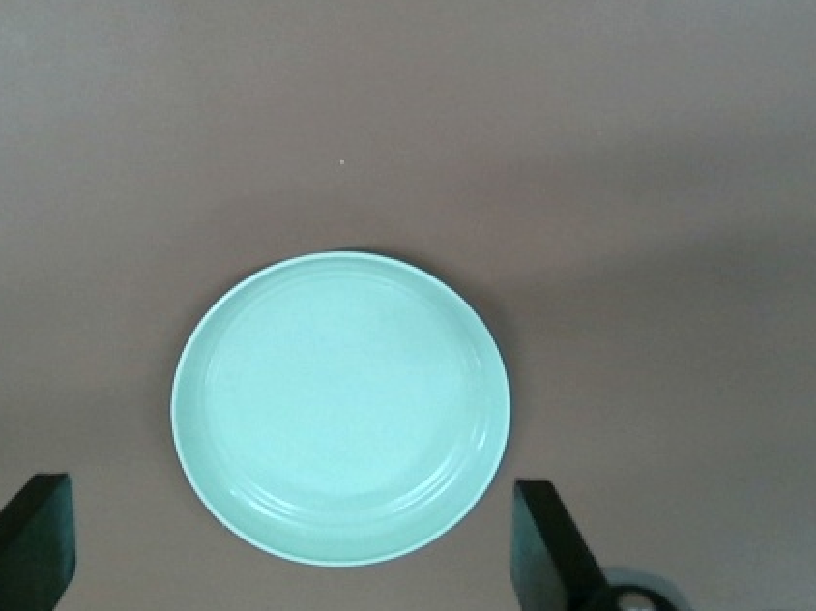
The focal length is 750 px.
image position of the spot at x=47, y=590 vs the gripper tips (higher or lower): lower
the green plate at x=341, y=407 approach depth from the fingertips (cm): 28.6
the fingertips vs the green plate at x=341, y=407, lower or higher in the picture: lower
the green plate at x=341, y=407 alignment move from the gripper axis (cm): 0.9 to the right, then 8.6 down
